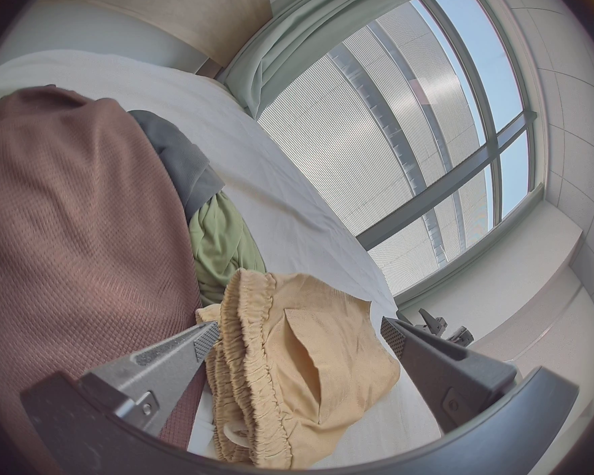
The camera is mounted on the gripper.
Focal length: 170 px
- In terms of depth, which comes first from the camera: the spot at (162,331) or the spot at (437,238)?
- The spot at (162,331).
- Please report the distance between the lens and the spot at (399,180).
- About 120.3 centimeters.
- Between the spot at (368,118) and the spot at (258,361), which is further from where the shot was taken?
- The spot at (368,118).
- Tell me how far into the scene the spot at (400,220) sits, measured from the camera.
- About 132.8 centimeters.
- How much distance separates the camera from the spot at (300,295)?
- About 20.6 centimeters.
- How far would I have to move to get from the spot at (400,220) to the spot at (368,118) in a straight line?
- About 84.2 centimeters.
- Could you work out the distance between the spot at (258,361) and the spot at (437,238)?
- About 193.3 centimeters.
